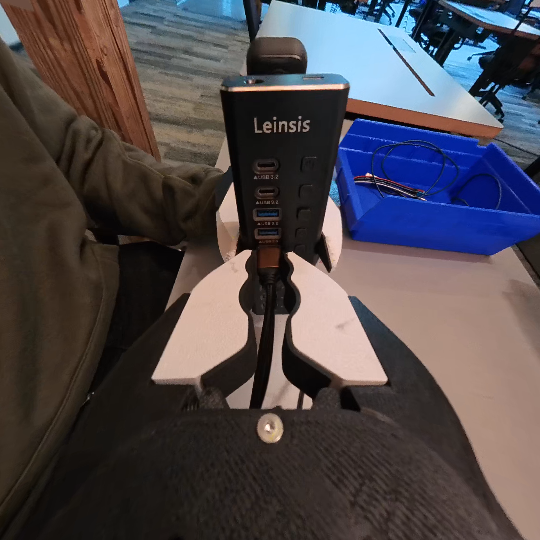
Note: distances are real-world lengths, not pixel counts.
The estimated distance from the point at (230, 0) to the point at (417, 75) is 5.6m.
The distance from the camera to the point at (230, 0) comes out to 4.2m.
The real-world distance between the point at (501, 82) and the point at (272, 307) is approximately 3.9m.
